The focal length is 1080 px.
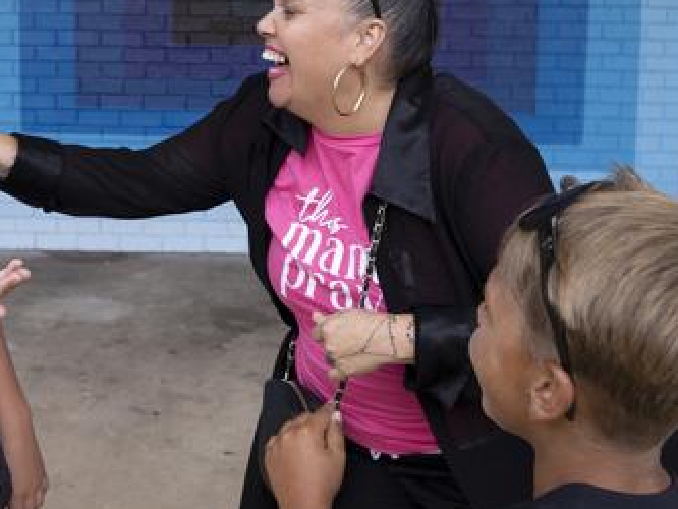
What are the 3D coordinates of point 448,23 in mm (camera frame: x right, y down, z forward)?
(682, -1436, 6665)

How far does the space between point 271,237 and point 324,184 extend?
153mm

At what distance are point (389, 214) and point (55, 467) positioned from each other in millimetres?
2359

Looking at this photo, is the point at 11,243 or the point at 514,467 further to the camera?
the point at 11,243

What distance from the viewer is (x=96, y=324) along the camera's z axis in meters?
5.35

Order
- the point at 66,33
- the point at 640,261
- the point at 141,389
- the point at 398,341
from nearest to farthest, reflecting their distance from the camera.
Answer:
the point at 640,261 < the point at 398,341 < the point at 141,389 < the point at 66,33

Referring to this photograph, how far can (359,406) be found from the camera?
1936 mm

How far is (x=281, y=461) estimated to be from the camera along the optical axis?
65.9 inches

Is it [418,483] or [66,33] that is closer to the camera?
[418,483]

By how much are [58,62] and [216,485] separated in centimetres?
372

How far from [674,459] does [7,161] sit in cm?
132

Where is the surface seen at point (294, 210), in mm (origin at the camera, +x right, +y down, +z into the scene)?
(-82, -81, 1970)

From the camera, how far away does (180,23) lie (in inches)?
259

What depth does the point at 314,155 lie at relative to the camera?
6.50 ft

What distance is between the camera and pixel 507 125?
1830 millimetres

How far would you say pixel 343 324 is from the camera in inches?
64.6

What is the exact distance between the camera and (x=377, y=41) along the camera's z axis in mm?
1862

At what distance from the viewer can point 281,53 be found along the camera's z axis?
190 cm

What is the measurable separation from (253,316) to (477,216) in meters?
3.97

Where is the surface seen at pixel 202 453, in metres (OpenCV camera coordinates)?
(-0.49, 0.71, 3.94)

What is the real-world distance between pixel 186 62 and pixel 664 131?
9.90ft

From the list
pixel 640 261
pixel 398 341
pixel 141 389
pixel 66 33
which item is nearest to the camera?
pixel 640 261

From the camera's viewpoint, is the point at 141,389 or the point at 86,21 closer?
the point at 141,389
